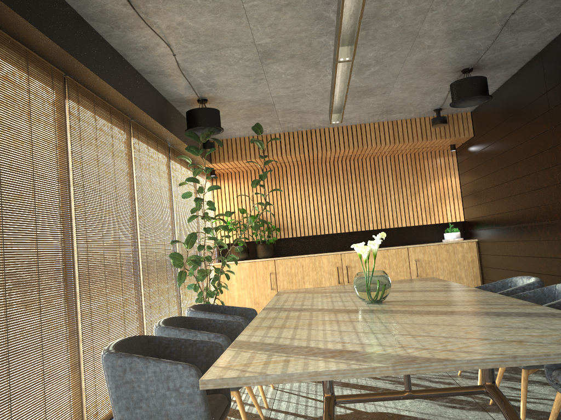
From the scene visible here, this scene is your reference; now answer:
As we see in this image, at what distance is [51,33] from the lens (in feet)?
11.6

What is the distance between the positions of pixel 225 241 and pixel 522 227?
5541 millimetres

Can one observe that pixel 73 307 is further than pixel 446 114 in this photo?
No

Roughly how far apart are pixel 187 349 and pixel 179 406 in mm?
630

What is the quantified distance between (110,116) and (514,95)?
5.26 metres

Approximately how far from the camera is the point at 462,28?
16.3 feet

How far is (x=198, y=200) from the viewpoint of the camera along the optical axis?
655 cm

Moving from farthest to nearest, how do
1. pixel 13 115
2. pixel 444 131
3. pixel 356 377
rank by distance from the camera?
pixel 444 131, pixel 13 115, pixel 356 377

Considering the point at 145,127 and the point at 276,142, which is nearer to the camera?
the point at 145,127

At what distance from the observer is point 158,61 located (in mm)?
5107

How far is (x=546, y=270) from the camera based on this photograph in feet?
20.4

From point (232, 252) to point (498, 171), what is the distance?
4.87m

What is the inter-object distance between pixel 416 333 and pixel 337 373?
0.73 metres

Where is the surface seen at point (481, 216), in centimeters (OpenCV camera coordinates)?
(350, 11, 844)

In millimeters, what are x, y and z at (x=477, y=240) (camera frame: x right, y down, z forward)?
(3563, 560, 8789)

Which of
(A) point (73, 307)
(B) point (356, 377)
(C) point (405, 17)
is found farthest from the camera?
(C) point (405, 17)

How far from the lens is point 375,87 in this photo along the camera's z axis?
6626 mm

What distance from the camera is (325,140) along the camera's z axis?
30.4 ft

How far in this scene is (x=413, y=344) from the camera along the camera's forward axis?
7.15ft

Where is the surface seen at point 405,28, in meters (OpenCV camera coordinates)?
(1.25, -1.82, 4.85)

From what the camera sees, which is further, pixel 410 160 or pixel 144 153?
pixel 410 160

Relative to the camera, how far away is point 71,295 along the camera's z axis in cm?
401

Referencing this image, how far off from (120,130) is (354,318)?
3.49 meters
